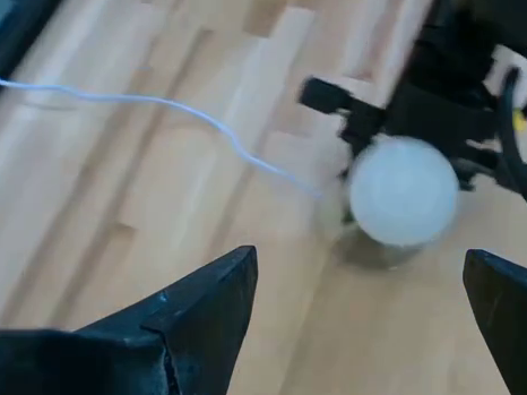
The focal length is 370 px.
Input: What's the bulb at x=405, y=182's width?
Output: 5.9 cm
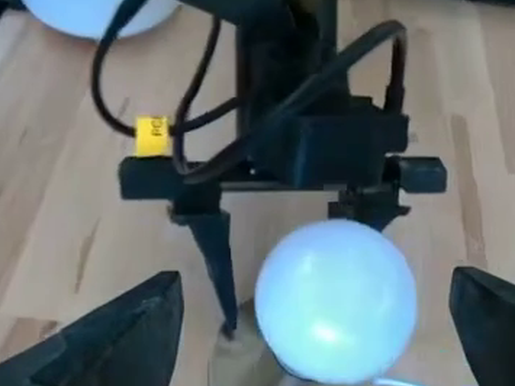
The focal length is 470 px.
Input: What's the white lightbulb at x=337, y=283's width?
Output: 5.3 cm
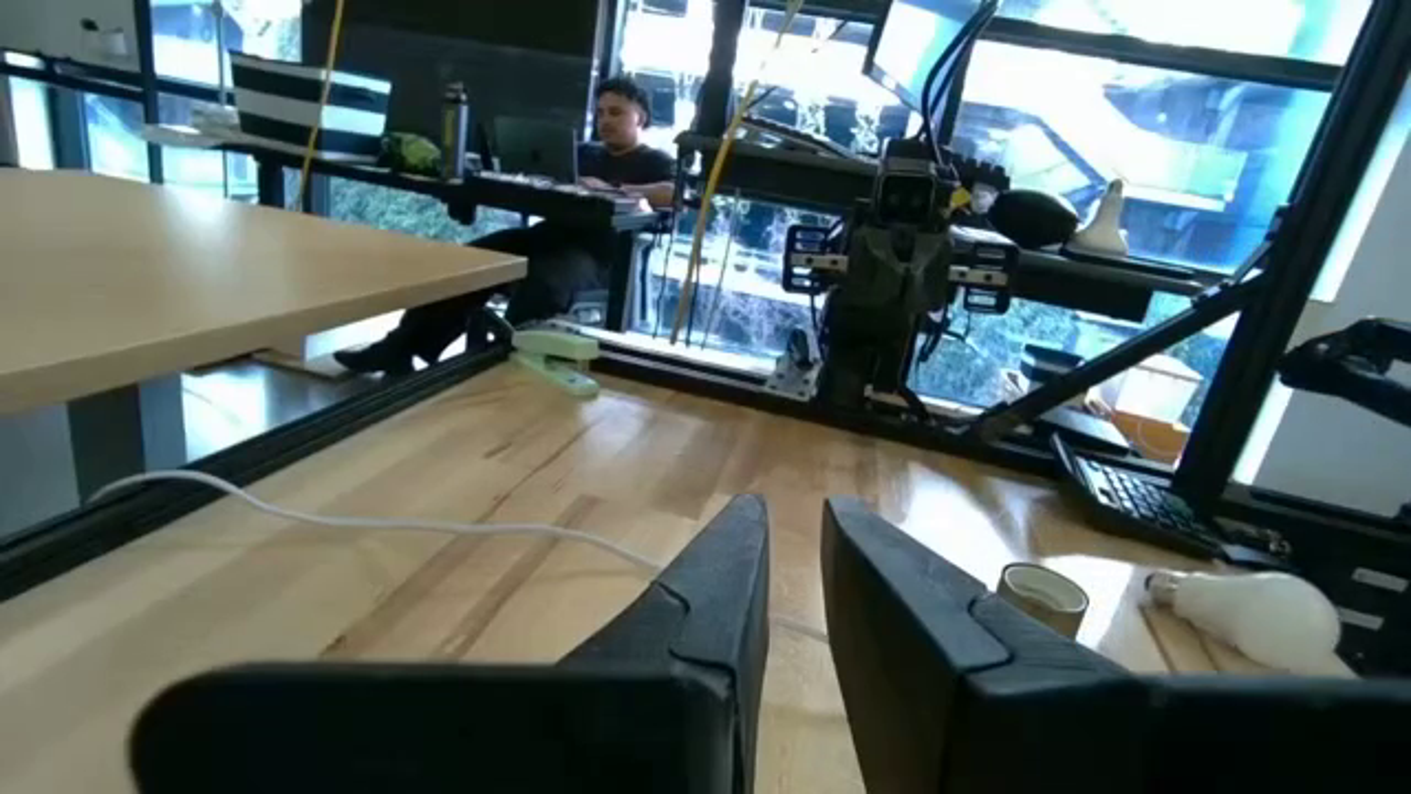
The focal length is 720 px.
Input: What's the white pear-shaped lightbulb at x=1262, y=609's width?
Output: 4.7 cm
